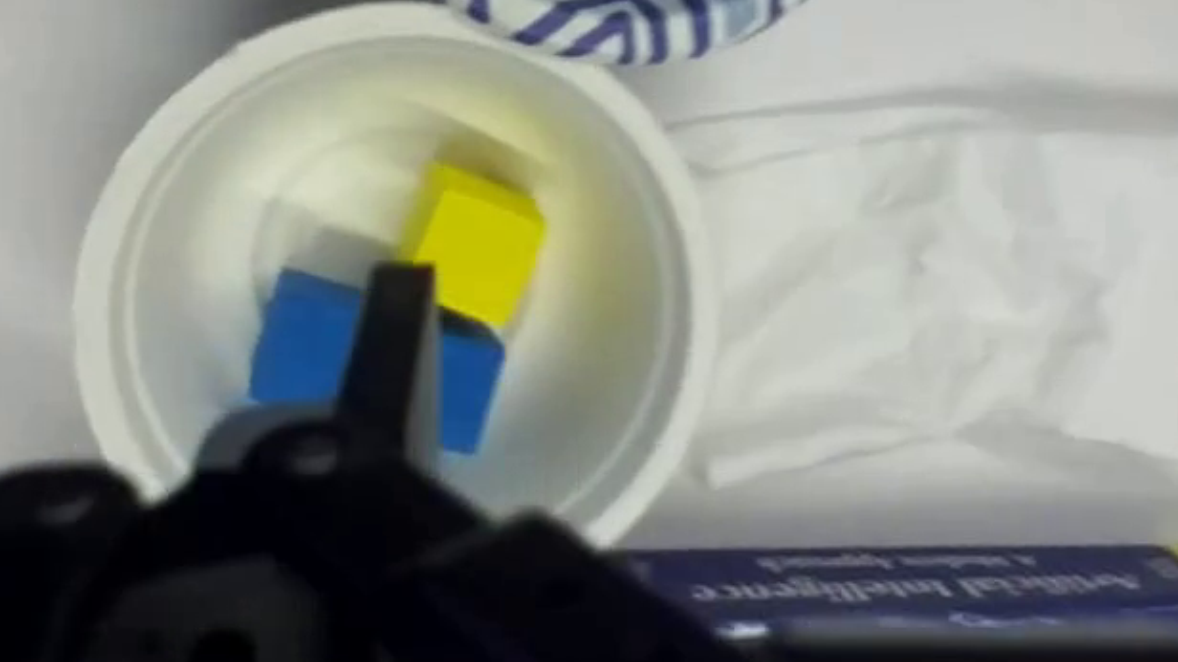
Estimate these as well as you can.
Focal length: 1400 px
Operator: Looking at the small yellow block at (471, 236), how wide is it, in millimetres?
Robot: 36 mm
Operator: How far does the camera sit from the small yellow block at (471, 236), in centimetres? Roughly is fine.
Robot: 38 cm
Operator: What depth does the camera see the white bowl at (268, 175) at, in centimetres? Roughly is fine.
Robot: 38 cm
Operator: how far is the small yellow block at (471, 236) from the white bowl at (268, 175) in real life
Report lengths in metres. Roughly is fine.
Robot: 0.06 m
